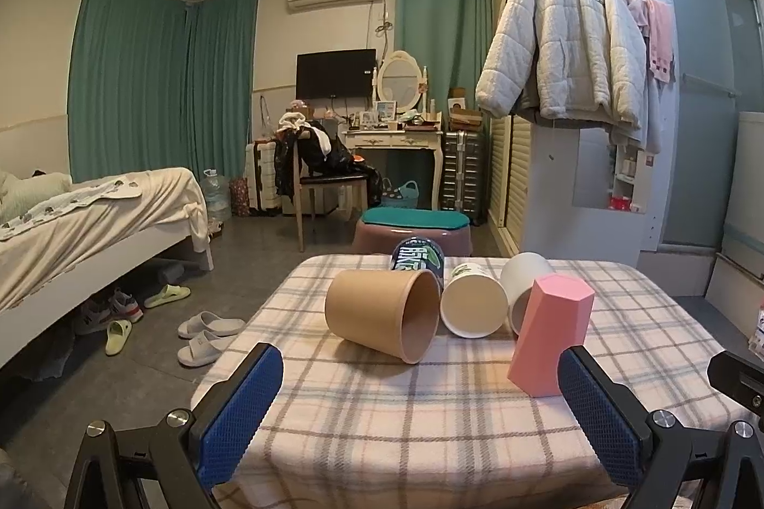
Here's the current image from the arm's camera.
Query: If y grows downward from the top of the photo, does the teal seat seen at (375, 216) have a smaller y than the white paper cup seen at (472, 297)?
Result: yes
Query: Working up from the photo's lower edge, would the white paper cup seen at (472, 297) be met later than the teal seat seen at (375, 216)?
Result: no
